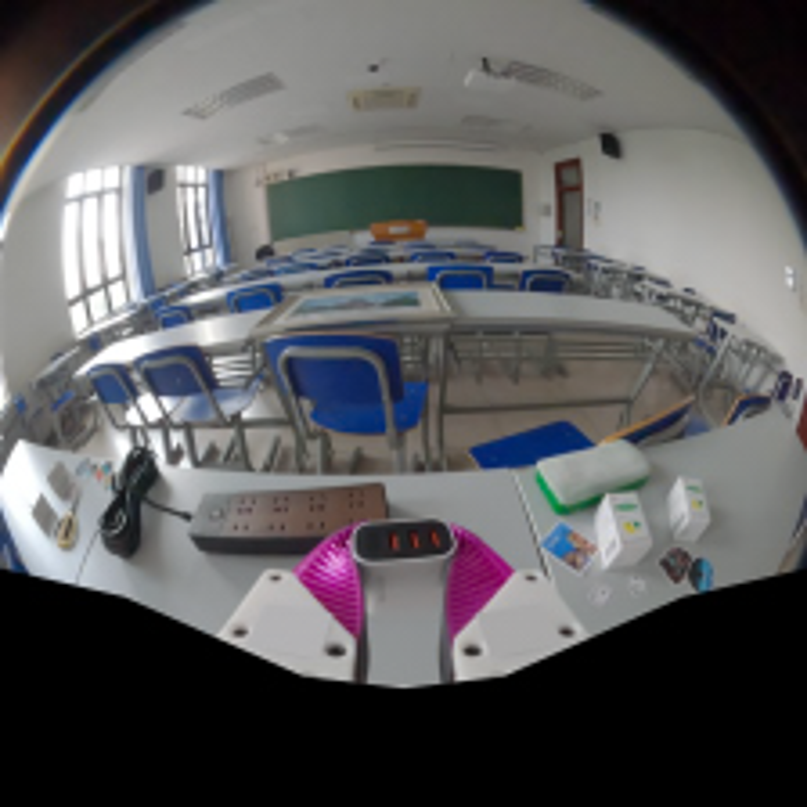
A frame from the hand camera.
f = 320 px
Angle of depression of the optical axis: 33 deg
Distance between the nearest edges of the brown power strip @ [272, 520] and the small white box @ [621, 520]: 227 mm
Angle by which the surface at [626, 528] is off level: 3 deg
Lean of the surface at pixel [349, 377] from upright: 9 deg
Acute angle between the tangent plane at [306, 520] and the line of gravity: 87 deg
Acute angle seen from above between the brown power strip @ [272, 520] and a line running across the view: 9 deg
